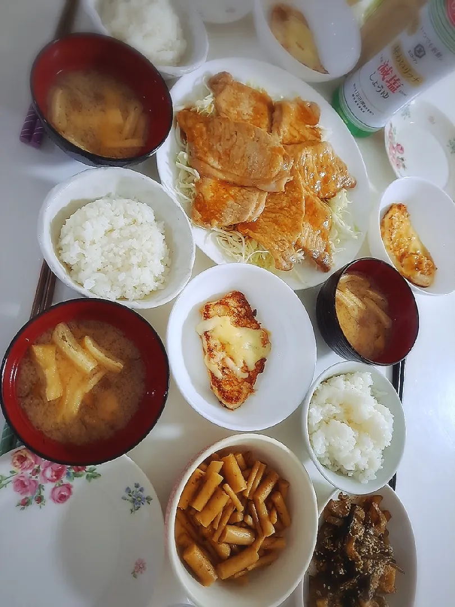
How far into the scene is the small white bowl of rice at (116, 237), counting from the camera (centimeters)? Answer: Looks like 53.7cm.
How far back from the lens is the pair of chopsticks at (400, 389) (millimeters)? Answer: Approximately 664mm.
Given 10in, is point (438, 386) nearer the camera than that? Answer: no
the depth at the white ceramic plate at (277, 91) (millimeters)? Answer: 665mm.
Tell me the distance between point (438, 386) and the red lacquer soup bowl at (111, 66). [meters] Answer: approx 0.439m
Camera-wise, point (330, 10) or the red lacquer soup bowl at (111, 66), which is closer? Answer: The red lacquer soup bowl at (111, 66), by the look of it.
